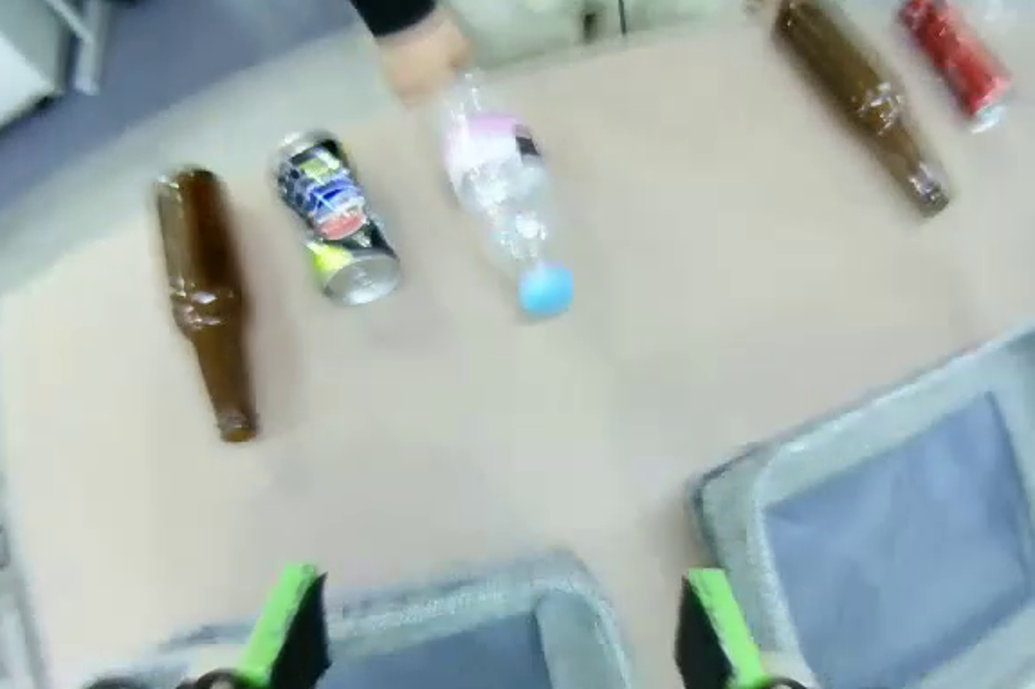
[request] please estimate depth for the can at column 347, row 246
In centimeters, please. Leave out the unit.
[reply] 39.1
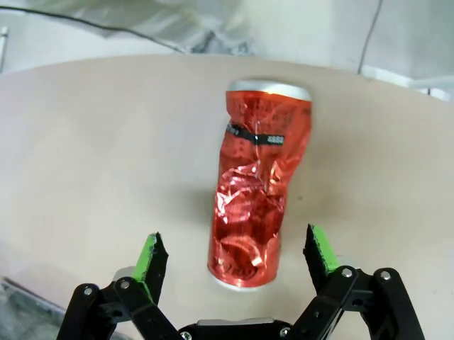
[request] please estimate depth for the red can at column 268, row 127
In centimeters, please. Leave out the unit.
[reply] 12.8
